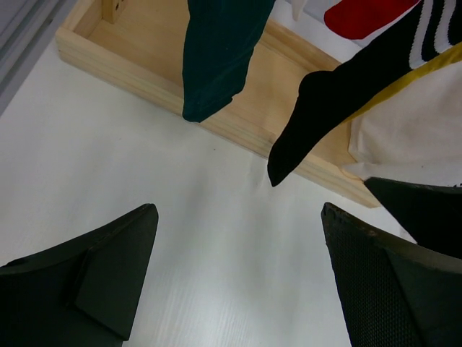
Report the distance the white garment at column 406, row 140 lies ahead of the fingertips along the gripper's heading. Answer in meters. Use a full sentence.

The remaining forward travel before the fingers are even with the white garment at column 406, row 140 is 0.258m.

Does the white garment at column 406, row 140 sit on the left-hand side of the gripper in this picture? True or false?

false

